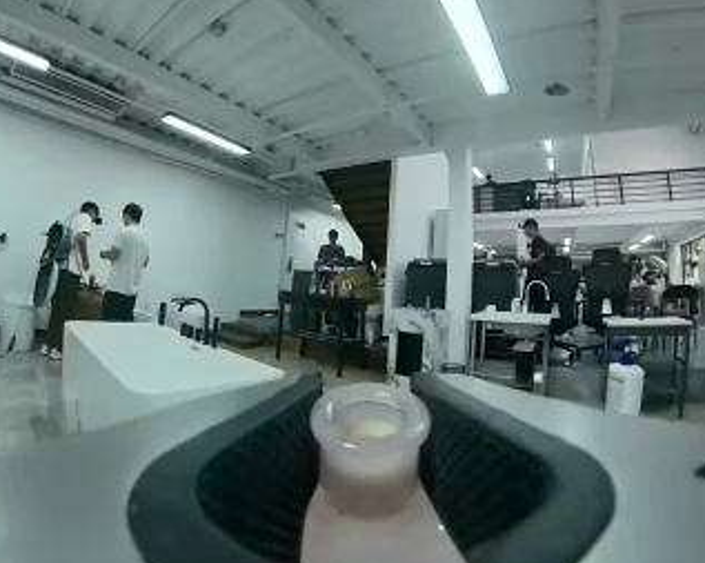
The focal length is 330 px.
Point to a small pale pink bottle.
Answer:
[374, 535]

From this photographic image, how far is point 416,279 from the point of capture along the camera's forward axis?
480.0 centimetres

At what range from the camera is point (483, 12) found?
2.07 m

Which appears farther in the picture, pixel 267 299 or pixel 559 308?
pixel 267 299

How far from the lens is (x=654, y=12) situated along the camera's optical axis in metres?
1.57

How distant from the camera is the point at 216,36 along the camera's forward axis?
2621 millimetres

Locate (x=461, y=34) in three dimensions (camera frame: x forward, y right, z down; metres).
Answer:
(1.934, 0.790, -1.755)

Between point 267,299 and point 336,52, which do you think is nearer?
point 336,52

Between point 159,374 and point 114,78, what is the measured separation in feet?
12.95

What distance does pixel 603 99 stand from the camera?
8.895ft

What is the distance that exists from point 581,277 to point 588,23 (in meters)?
3.02

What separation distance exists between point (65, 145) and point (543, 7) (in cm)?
604.0

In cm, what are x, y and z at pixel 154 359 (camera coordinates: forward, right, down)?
(194.3, -120.2, 51.0)

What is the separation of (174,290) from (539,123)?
247.10 inches

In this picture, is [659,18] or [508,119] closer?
[659,18]

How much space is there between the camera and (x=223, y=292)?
6597 mm

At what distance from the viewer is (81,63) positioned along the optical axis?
2.90 meters

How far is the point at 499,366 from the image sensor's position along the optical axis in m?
4.02
